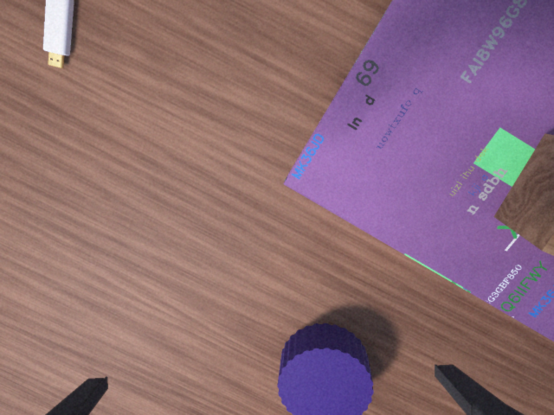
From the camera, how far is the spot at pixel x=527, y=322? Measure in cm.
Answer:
22.7
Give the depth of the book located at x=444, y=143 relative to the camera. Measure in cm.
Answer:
20.4
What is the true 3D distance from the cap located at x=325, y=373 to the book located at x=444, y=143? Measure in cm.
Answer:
14.3
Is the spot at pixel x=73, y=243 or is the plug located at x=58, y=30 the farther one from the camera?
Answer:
spot at pixel x=73, y=243
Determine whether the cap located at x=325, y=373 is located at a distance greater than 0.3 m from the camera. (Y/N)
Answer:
N
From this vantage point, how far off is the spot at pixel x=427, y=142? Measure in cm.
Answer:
20.5
